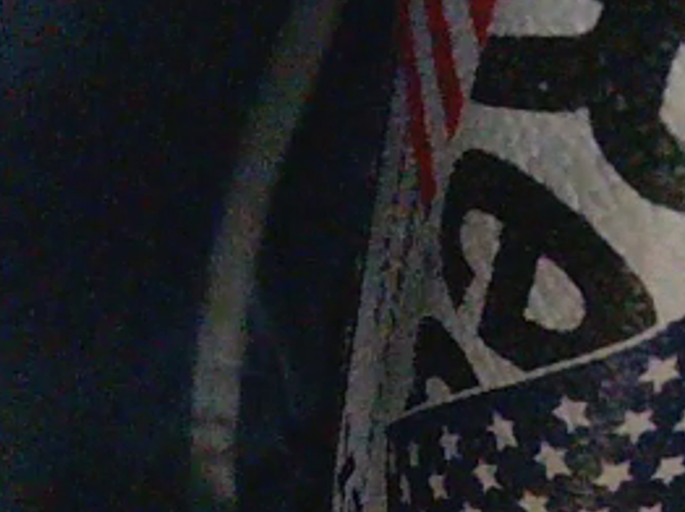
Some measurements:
(1) Less than 10 cm between the lens and the flat packet at (x=579, y=461)?
Solution: yep
(2) Camera-to-point at (x=487, y=267) range, in cm? Reply in plain English.
Solution: Approximately 8.1 cm.
(3) Tell me the distance between the camera and the point at (x=615, y=92). [cm] Reply in plain English.
Solution: Estimated at 7.0 cm.
(4) Has the point at (x=631, y=484) got more than 3.5 cm of space between it and the camera?
Solution: yep
(5) how far away is the point at (x=647, y=312) from the camera in this shot
[cm] Reply in plain English.
Solution: The camera is 7.3 cm from the point at (x=647, y=312).
(6) How far do you reckon the flat packet at (x=579, y=461) is from the point at (x=615, y=92), in cm? Reply in plain English.
Solution: Around 2.9 cm, point to point.
